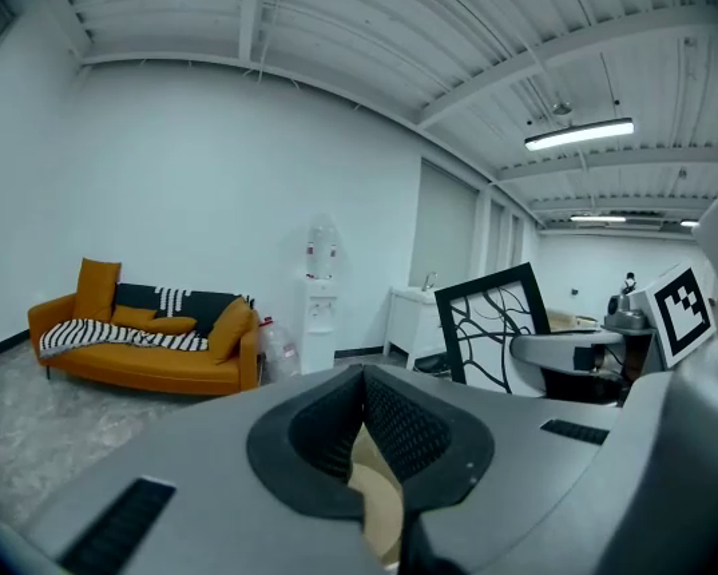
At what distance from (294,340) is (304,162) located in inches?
65.23

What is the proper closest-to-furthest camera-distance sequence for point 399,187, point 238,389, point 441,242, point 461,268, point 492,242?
1. point 238,389
2. point 399,187
3. point 441,242
4. point 461,268
5. point 492,242

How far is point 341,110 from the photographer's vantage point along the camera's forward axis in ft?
5.473

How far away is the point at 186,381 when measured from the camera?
92.4 centimetres

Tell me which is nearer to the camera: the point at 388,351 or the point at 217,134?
the point at 217,134

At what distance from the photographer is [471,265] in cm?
324.0

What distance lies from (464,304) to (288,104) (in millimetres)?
2290

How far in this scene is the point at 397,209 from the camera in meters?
2.190

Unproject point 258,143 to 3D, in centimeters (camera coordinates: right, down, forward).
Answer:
(-90.1, -125.7, 142.4)

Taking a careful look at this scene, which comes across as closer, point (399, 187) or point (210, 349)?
point (210, 349)

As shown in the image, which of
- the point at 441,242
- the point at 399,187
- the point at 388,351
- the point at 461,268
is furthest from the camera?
the point at 461,268

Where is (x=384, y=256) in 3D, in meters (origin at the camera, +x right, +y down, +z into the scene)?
(0.284, -0.350, 2.211)

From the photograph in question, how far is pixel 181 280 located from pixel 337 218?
151.8 centimetres

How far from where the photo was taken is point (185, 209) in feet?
4.205

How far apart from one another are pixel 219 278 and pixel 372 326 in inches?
64.16

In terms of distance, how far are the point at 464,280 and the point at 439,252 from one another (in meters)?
0.872

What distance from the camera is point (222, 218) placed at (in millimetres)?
1442

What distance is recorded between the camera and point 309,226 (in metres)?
1.787

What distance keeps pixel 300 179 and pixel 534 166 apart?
3385 mm

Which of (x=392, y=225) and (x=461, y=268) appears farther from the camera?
(x=461, y=268)

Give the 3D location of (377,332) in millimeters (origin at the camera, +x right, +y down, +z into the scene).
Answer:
(220, 532, 2357)

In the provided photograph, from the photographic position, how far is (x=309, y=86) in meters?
1.459

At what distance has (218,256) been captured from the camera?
1487mm
